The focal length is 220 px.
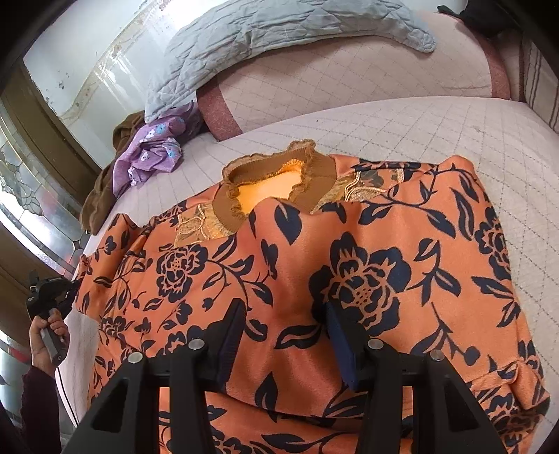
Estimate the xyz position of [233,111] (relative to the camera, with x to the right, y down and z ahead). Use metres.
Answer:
(-0.109, -0.296, 0.398)

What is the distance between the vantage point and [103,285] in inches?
8.86

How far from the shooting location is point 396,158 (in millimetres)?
199

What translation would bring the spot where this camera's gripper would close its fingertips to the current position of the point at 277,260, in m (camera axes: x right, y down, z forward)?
(-0.004, -0.027, 0.005)

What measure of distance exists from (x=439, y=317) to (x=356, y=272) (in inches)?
2.57

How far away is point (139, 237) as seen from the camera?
27.1 cm

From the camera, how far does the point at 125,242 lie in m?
0.26

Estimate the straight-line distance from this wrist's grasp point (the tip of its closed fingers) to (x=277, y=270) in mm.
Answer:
22

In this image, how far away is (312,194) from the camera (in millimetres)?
198

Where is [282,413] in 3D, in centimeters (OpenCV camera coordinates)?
(0.0, 10.3, 10.3)

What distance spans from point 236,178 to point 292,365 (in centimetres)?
21.2

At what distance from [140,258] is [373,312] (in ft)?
0.91

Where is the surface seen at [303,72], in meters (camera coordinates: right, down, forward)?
(0.040, -0.336, 0.314)

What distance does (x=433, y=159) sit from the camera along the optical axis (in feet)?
0.58

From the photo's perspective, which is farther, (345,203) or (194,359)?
(345,203)

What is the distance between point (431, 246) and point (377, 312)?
0.06m

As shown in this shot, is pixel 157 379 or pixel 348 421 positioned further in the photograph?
pixel 348 421

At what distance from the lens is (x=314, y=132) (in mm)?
288

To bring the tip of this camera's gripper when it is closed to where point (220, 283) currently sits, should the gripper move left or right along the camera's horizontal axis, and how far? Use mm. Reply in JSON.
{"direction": "left", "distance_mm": 54}

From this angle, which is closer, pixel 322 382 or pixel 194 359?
pixel 194 359

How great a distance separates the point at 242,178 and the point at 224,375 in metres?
0.22

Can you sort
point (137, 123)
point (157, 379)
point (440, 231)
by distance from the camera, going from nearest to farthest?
point (157, 379) → point (440, 231) → point (137, 123)

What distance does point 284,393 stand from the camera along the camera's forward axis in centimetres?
10.4

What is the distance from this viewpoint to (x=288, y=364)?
0.368 feet

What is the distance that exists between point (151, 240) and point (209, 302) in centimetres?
16.8

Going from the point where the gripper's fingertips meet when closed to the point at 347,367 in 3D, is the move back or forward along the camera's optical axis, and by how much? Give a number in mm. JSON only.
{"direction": "back", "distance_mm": 59}

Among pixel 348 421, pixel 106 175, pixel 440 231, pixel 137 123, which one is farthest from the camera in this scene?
pixel 137 123
